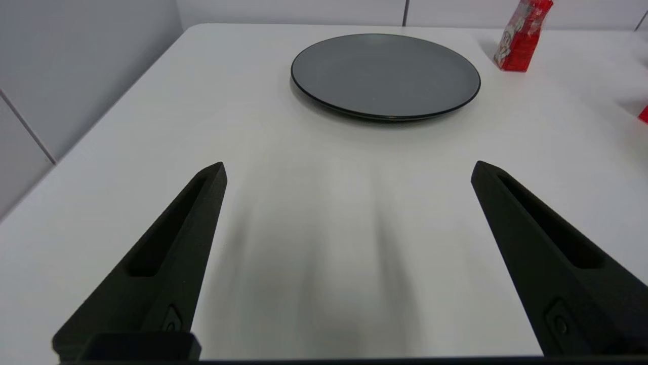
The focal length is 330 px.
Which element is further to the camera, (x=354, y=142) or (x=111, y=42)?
(x=111, y=42)

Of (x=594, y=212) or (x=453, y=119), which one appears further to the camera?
(x=453, y=119)

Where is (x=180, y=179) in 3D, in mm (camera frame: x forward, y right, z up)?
(277, -126, 7)

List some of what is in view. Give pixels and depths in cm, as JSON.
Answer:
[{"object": "plate", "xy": [385, 75], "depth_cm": 41.6}]

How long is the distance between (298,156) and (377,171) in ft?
0.240

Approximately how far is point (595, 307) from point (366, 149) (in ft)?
0.830

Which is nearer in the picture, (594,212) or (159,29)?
(594,212)

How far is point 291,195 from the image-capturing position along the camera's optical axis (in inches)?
10.44

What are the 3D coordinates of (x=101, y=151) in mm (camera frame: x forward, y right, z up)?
(304, -213, 33)

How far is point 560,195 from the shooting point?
0.885 ft

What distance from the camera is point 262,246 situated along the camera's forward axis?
229mm

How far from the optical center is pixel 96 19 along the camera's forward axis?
0.348 metres

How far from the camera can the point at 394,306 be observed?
198 mm

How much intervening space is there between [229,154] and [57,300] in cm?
16.2

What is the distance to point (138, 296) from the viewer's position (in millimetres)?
69

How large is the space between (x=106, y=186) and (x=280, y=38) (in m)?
0.357

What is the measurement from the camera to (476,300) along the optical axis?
0.662 feet

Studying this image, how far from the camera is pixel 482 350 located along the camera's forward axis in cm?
18.1
